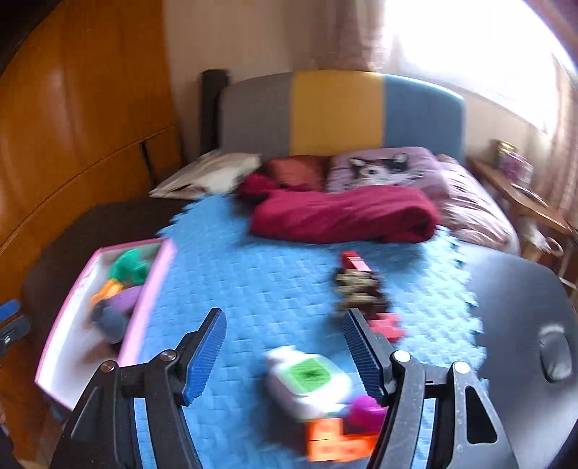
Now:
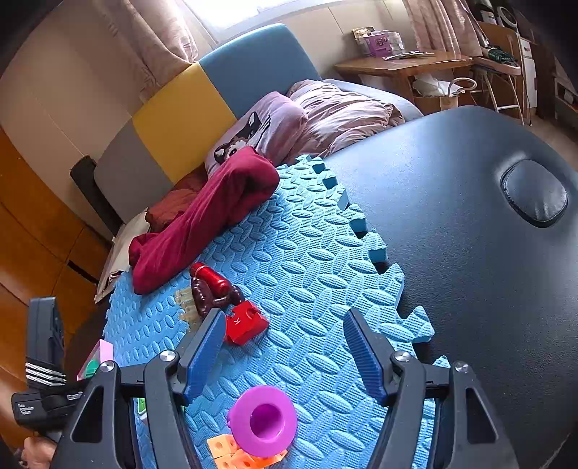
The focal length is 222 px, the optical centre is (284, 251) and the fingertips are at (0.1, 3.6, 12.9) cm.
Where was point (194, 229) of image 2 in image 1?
[357, 222]
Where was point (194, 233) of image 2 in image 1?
[355, 224]
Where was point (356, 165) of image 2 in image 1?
[479, 264]
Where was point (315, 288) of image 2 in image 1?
[435, 333]
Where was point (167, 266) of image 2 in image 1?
[305, 229]
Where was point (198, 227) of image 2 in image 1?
[363, 224]
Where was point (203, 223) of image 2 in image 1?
[371, 224]
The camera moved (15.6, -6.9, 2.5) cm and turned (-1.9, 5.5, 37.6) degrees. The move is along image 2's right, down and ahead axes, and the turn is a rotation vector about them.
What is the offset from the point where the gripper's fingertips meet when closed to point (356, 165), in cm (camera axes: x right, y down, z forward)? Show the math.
Match in image 1: (479, 264)
Lens distortion: too large to triangulate
Depth by eye ≈ 30.3 cm
Right of the camera ≈ 10.9 cm
Down from the camera ≈ -13.0 cm
From the fingertips = (right, down, depth) − fingertips = (10.9, -13.0, 30.3) − (0.1, 3.6, 12.9) = (10.8, -16.6, 17.4) cm
Would the fingertips close on that exact spot? no
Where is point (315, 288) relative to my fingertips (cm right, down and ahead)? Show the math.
Match in image 1: (435, 333)
Lens distortion: too large to triangulate
Depth by eye ≈ 20.5 cm
Right of the camera = (x − centre x) × depth / focal length = (315 − 284) × 20.5 / 222 = 2.9 cm
Down from the camera = (y − centre y) × depth / focal length = (288 − 251) × 20.5 / 222 = 3.4 cm
From the fingertips = (right, down, depth) − fingertips = (2.9, 3.4, 20.5) − (0.1, 3.6, 12.9) = (2.8, -0.2, 7.6) cm
Would the fingertips close on that exact spot? no
